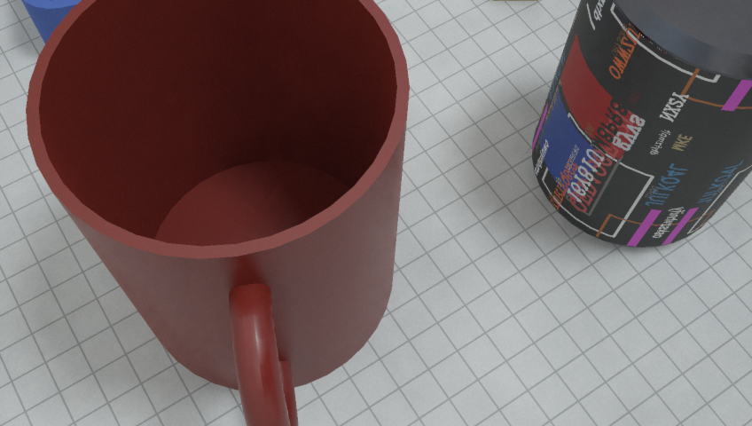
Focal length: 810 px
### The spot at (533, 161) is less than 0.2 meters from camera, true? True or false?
false

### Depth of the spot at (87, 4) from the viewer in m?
approx. 0.204 meters

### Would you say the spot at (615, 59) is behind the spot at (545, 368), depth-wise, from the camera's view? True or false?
false

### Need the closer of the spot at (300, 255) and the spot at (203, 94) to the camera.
the spot at (300, 255)

